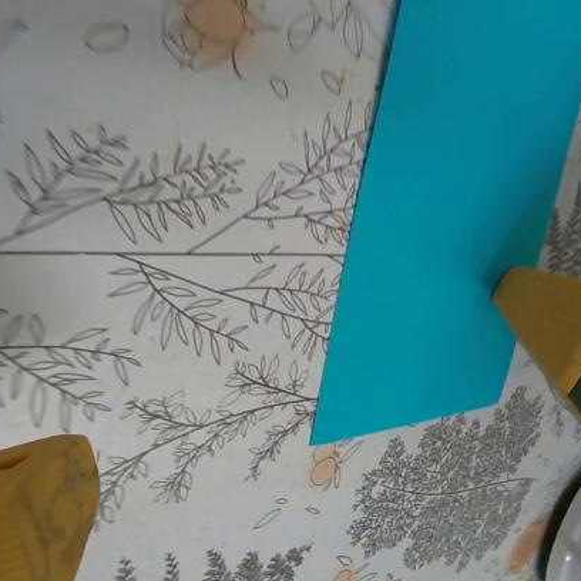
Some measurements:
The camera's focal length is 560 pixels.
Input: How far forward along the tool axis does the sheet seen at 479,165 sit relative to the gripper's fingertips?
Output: 11.3 cm.
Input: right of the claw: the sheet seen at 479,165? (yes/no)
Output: Yes.
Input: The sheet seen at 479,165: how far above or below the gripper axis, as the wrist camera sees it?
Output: Up: 1.7 cm.
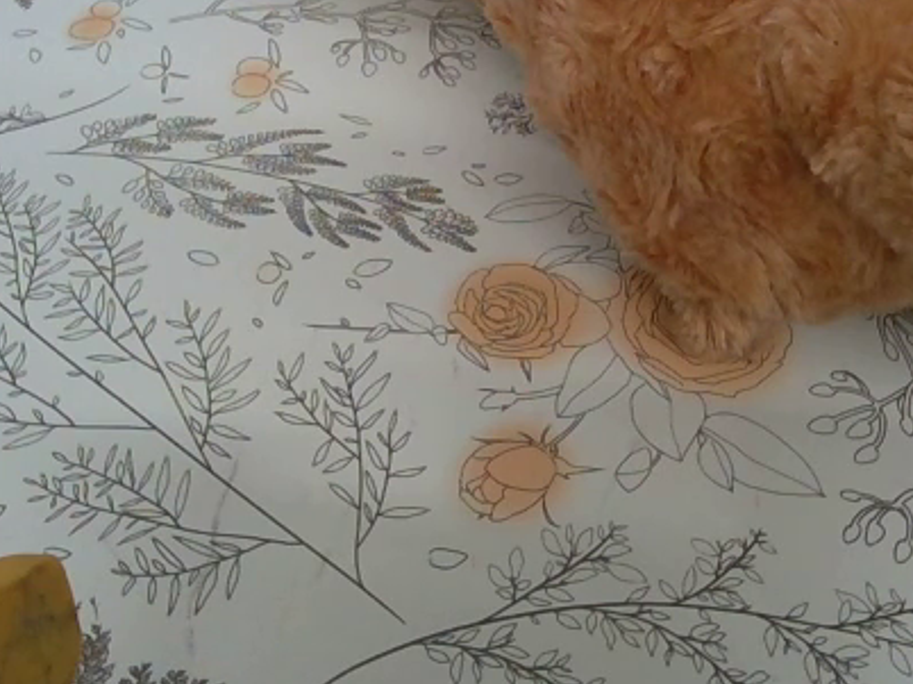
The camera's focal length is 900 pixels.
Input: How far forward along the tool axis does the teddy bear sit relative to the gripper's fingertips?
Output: 6.7 cm.
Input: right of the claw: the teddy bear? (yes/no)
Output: Yes.
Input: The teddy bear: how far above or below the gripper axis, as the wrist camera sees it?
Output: Up: 4.1 cm.
